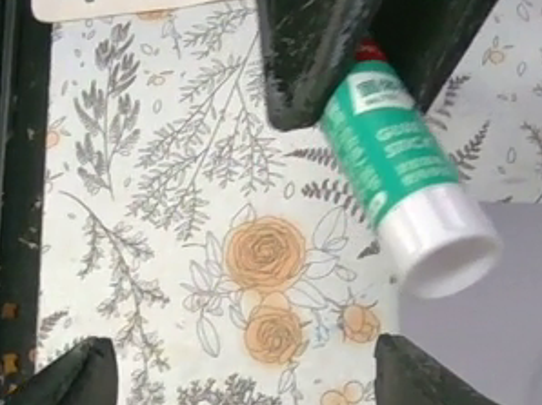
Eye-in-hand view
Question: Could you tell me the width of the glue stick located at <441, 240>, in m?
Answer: about 0.017 m

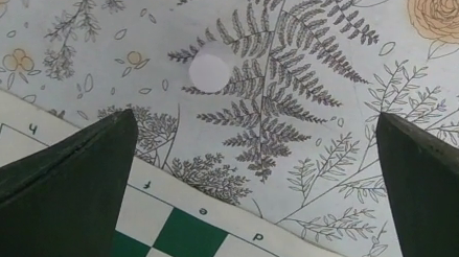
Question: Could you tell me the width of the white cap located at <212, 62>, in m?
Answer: about 0.019 m

